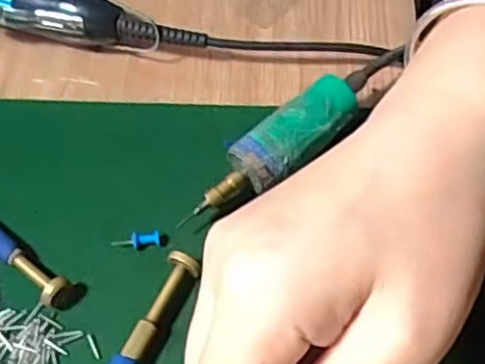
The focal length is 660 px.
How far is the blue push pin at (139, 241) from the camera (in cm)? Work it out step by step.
Edges: (111, 243), (167, 239)
True size ≈ 2.6 cm
Apparent size = sqrt((167 - 111)^2 + (243 - 239)^2) = 56 px
Distance = focal length * true size / apparent size = 660 * 2.6 / 56 = 30.6 cm
